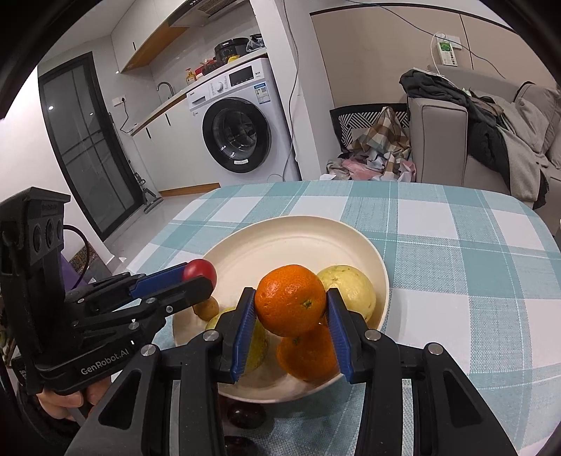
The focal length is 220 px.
| camera-nearest of the spot at [426, 262] and the round orange mandarin located at [290, 304] | the round orange mandarin located at [290, 304] |
| depth to the spot at [194, 226] | 35.9 cm |
| farther of the spot at [345, 256] and the spot at [181, 100] | the spot at [181, 100] |
| depth of the spot at [342, 185] | 33.3 cm |
